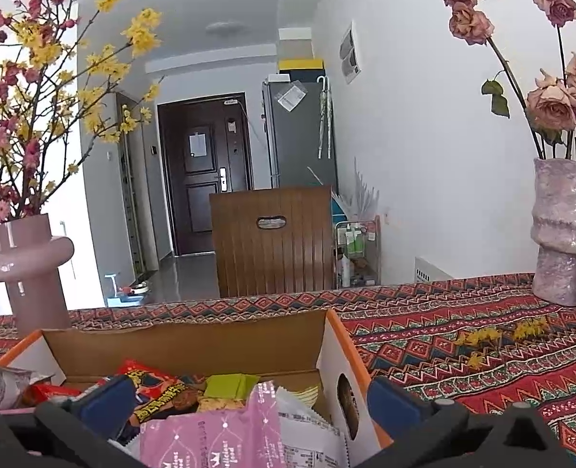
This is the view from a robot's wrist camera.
Operator: Can you tell how far the patterned-cloth counter @ (491, 345) is from the camera? Report lengths in centimeters.
Robot: 35.9
Operator: For this image, determine the depth of the point at (194, 385). Report lengths in centimeters.
Robot: 32.7
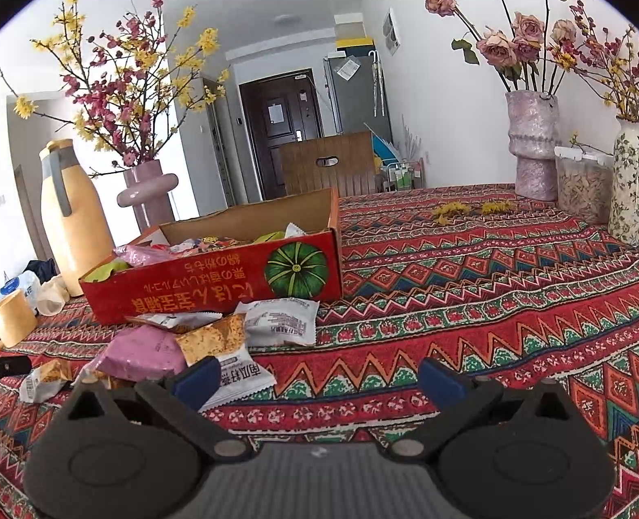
Operator: Can you tell how far the red cardboard box @ (222, 279) is from the camera? Report lengths in centimeters.
Robot: 27.5
Operator: For this image, determine the depth of the point at (541, 302). Report lengths in centimeters.
Robot: 21.2
